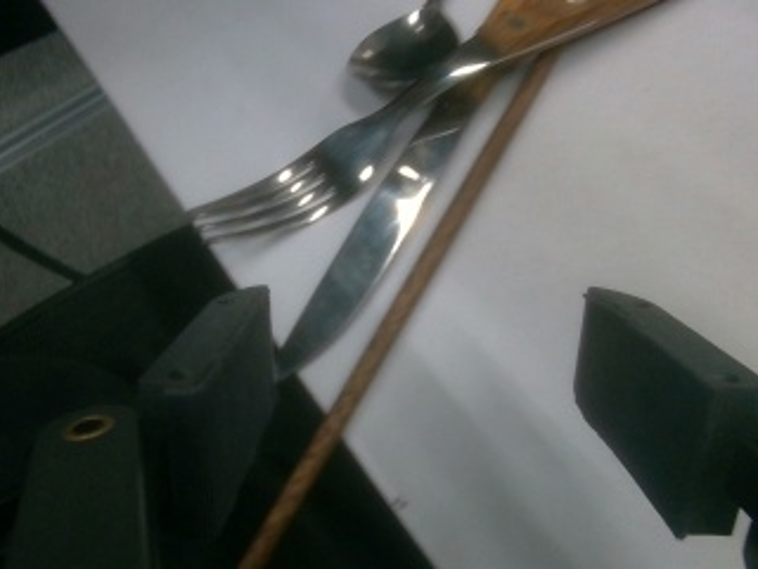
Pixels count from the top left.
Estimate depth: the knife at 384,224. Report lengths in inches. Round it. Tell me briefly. The knife at 384,224 lies at roughly 6 in from the camera.
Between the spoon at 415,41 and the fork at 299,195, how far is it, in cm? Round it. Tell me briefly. The straight-line distance between the fork at 299,195 and the spoon at 415,41 is 7 cm.
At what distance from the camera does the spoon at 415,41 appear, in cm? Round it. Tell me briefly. From the viewpoint of this photo, the spoon at 415,41 is 17 cm away.
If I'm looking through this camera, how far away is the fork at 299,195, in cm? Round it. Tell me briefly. The fork at 299,195 is at a depth of 16 cm.
